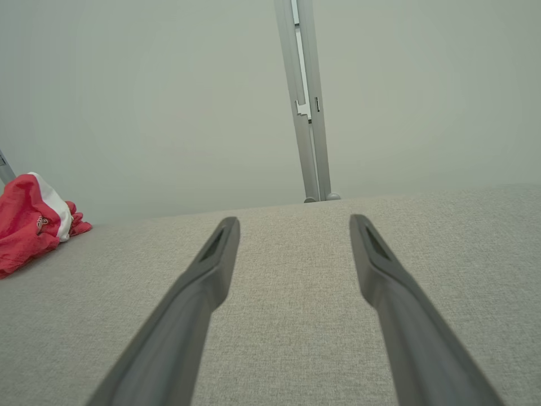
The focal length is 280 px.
(1) What distance is the garment at <9, 228> from the camera at? A rough figure will do.
Solution: about 45 centimetres
(2) distance from camera to pixel <395, 76>? A rough figure will do.
Solution: about 61 centimetres
(3) What is the range offset of pixel <217, 91> behind pixel <367, 23>? A rough figure will do.
Solution: about 12 centimetres
